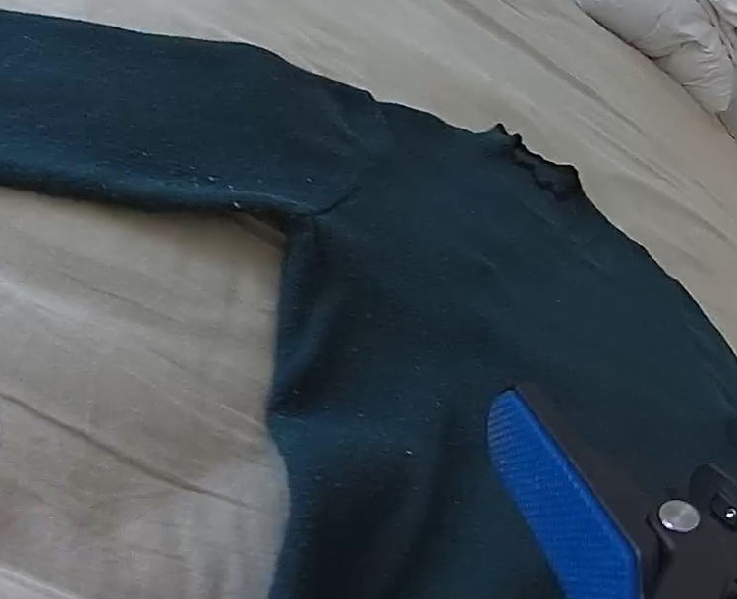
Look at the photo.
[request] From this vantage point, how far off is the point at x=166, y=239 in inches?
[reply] 10.5 inches
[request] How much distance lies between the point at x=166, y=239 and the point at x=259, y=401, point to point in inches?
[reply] 3.4 inches
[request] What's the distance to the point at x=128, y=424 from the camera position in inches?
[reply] 8.6 inches
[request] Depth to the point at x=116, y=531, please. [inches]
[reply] 7.7 inches
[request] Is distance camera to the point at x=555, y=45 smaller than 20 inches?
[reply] nope
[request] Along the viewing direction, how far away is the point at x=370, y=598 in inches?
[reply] 8.3 inches
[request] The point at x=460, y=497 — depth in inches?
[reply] 10.3 inches
